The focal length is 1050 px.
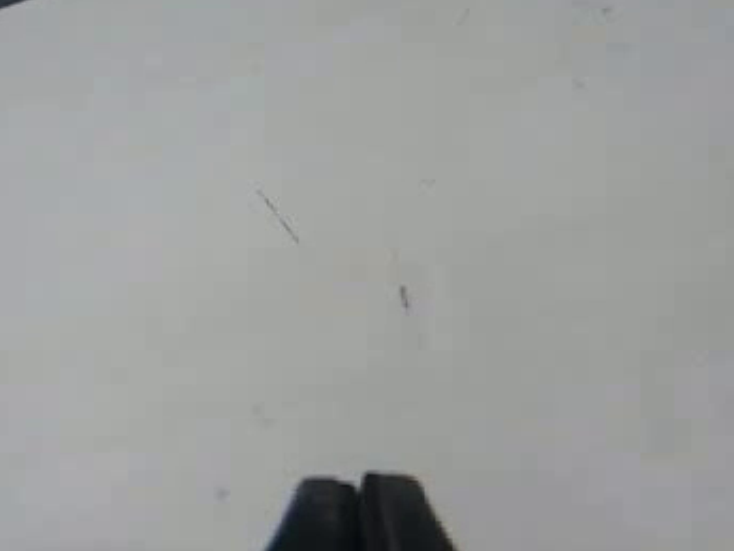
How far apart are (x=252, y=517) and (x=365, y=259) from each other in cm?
8.7

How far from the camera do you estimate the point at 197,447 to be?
32.9cm

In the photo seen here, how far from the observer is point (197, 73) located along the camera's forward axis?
0.39 m

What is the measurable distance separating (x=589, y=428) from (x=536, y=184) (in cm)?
7.9

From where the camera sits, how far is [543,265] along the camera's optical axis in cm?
31.5

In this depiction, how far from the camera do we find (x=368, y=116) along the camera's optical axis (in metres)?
0.36

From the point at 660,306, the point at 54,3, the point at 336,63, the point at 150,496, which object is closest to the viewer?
the point at 660,306

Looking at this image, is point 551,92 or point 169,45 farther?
point 169,45

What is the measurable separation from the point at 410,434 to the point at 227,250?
9.3cm

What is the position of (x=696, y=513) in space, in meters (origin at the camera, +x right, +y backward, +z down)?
(0.086, -0.276, 0.062)

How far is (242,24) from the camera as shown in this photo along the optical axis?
38.9 centimetres

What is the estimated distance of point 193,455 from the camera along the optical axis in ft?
1.08

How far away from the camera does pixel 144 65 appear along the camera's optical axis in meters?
0.40

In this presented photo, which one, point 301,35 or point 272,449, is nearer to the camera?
point 272,449

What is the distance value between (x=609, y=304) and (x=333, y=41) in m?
0.14

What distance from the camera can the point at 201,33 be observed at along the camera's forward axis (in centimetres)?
39.4

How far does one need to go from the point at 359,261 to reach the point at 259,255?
0.04 m

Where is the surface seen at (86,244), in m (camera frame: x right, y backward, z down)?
(-0.100, -0.373, -0.011)

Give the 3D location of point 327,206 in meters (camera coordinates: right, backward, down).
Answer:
(-0.013, -0.348, -0.023)

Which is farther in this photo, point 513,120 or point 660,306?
point 513,120

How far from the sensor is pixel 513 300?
0.32m

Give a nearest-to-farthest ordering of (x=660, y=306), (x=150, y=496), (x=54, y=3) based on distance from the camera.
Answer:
1. (x=660, y=306)
2. (x=150, y=496)
3. (x=54, y=3)
